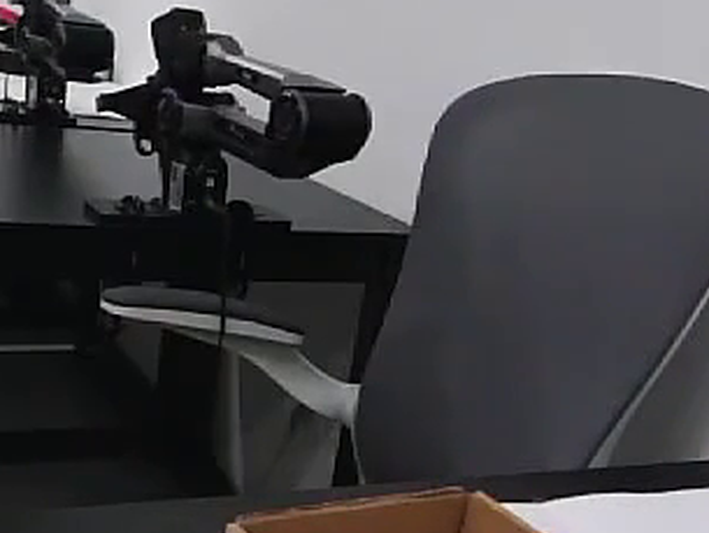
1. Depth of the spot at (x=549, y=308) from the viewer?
1.14 metres
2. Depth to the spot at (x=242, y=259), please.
1.42 metres
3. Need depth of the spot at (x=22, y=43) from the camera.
2.11 metres
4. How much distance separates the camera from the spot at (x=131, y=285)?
1.36 metres
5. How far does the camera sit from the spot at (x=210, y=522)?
0.64 metres
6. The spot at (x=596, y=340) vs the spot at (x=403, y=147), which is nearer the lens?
the spot at (x=596, y=340)
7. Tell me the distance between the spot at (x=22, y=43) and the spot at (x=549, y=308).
1.34 metres
